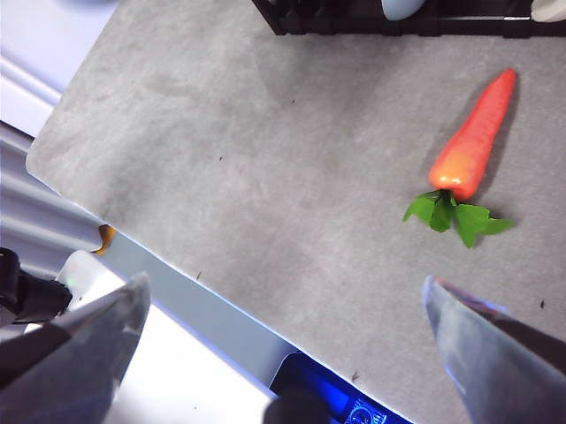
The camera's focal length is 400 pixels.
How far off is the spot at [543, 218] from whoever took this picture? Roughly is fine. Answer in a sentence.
The camera sees the spot at [543, 218] at a depth of 33 centimetres.

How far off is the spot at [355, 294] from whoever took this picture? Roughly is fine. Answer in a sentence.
The camera sees the spot at [355, 294] at a depth of 38 centimetres.

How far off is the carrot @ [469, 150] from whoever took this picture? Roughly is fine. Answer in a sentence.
The camera sees the carrot @ [469, 150] at a depth of 35 centimetres.

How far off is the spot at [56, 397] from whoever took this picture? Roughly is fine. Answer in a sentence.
The camera sees the spot at [56, 397] at a depth of 8 centimetres.

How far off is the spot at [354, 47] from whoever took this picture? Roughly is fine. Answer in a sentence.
The camera sees the spot at [354, 47] at a depth of 49 centimetres.

